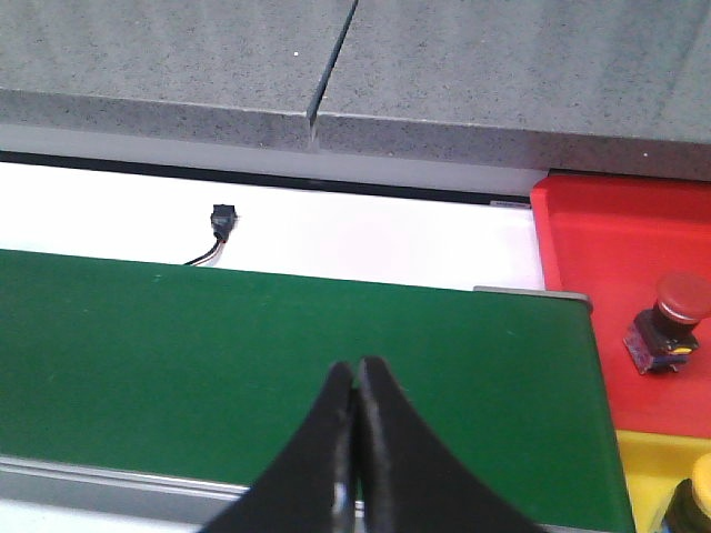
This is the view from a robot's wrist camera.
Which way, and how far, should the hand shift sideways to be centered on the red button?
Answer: 21.6 centimetres to the right.
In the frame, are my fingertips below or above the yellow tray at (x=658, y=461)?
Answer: Above.
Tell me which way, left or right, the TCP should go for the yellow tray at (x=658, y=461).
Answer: Right.
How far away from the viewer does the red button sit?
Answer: Around 36.9 centimetres.
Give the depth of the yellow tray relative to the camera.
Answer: Around 35.2 centimetres.
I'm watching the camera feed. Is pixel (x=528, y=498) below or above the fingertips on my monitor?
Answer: Below.
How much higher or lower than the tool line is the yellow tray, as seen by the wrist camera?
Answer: 17.7 centimetres down.
